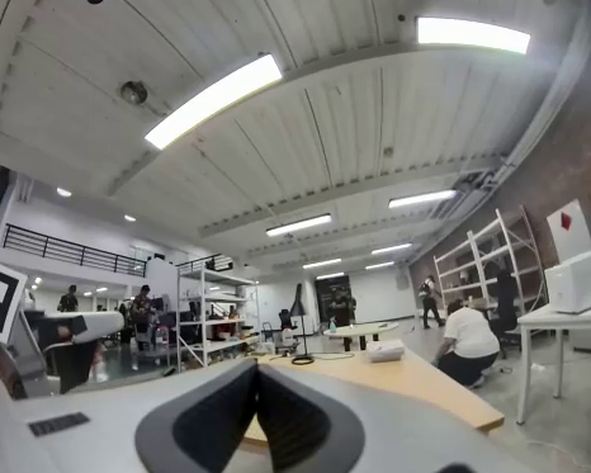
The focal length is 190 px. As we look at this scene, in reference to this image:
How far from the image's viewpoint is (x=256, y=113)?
1825 millimetres

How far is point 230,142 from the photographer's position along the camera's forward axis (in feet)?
6.870

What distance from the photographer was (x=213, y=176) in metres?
2.547

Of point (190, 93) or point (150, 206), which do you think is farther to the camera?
point (150, 206)

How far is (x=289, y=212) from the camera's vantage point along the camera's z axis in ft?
11.056

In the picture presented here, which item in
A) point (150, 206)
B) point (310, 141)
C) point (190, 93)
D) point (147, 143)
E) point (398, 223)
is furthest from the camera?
point (398, 223)

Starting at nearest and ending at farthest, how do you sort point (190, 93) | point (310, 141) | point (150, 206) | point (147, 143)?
1. point (190, 93)
2. point (147, 143)
3. point (310, 141)
4. point (150, 206)

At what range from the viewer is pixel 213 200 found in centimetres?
306.6

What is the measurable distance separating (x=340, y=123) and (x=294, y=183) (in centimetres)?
115.7

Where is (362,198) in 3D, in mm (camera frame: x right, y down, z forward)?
(1296, -747, 3757)

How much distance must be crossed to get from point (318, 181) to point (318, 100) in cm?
139.2

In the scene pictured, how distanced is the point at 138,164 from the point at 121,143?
1.074ft

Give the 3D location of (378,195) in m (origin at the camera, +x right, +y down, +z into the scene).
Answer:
(1.628, -0.808, 3.743)

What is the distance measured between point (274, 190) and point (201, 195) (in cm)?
120.6

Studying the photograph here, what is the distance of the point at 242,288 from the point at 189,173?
3.097 metres

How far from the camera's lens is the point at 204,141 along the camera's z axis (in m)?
1.974

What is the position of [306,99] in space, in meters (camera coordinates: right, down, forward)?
(0.153, -1.381, 1.790)

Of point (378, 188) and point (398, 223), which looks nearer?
point (378, 188)

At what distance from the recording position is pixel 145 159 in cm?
178.1

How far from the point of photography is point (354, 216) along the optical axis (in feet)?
14.653

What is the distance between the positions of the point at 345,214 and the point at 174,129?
3.697 m

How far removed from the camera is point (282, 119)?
1.968 m

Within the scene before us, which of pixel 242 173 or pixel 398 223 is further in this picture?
pixel 398 223
